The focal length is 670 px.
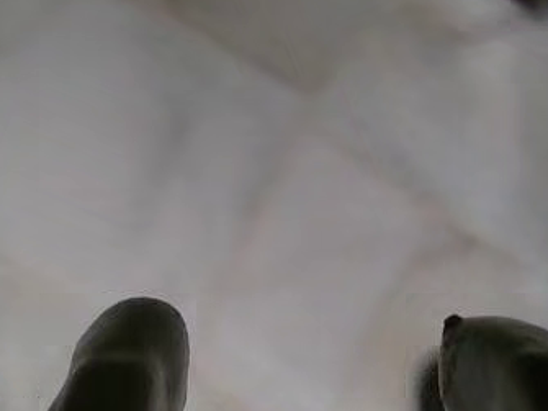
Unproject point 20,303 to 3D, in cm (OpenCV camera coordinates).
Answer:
(-26.1, 10.1, 67.2)

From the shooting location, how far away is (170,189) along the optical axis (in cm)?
68.2

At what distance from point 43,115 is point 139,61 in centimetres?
12.4

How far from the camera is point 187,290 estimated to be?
64.1 centimetres

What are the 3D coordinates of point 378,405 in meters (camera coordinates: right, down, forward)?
(0.096, 0.183, 0.602)

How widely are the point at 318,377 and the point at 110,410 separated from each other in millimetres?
566

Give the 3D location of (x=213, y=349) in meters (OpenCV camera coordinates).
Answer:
(-0.058, 0.137, 0.625)

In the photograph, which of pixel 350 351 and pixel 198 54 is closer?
pixel 350 351

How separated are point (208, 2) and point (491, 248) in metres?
0.408

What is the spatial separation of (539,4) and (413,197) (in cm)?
23.8

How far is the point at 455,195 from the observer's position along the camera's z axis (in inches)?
24.83

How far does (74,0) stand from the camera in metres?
0.783

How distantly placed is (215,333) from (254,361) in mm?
46

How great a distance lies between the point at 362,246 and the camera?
0.628 meters

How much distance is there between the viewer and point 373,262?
625mm

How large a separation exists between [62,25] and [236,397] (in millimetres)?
466

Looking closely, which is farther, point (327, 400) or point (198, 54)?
point (198, 54)

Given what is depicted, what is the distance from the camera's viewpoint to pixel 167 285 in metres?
0.645

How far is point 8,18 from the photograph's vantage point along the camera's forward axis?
0.782m

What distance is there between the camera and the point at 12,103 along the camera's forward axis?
758 millimetres
